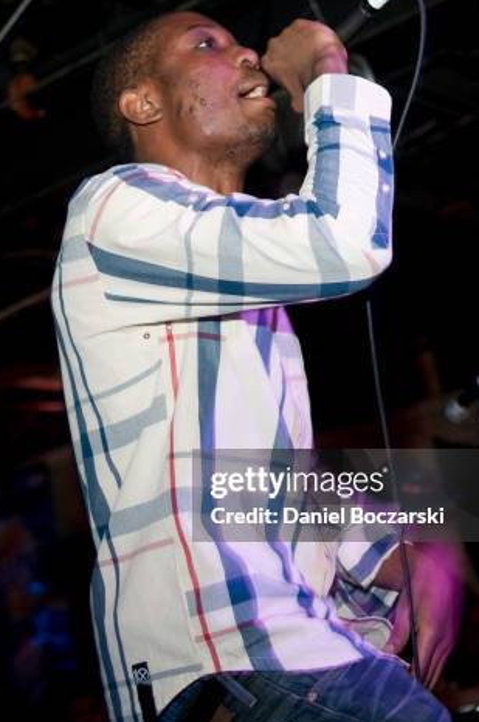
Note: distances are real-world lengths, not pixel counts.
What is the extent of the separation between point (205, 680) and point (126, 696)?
140mm

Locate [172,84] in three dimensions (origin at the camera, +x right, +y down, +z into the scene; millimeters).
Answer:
(-111, -460, 1656)

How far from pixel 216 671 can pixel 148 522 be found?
0.20 meters

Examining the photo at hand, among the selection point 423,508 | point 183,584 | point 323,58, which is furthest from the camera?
point 423,508

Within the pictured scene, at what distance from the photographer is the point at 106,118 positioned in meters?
1.82

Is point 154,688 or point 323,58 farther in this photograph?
point 323,58

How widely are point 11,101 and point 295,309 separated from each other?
145 inches

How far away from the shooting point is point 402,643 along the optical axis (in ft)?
4.81

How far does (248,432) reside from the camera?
4.20 ft

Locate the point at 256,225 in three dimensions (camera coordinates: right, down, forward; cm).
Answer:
(2, -17, 127)

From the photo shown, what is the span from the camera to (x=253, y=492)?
1245mm

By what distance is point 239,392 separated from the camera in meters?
1.31

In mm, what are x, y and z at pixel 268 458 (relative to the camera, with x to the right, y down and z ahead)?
(38, 125, 1279)

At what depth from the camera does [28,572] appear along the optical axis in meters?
10.0

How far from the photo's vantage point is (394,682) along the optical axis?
3.78 ft

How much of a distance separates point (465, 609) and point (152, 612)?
5068 millimetres

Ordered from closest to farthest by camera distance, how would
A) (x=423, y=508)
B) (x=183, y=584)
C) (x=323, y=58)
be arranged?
(x=183, y=584) → (x=323, y=58) → (x=423, y=508)

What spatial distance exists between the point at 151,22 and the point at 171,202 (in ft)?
1.94

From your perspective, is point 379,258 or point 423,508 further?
point 423,508

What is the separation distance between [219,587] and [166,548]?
0.27ft

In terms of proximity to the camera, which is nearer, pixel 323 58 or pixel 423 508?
pixel 323 58

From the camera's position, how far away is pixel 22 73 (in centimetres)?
356

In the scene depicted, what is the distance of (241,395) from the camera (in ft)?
4.28
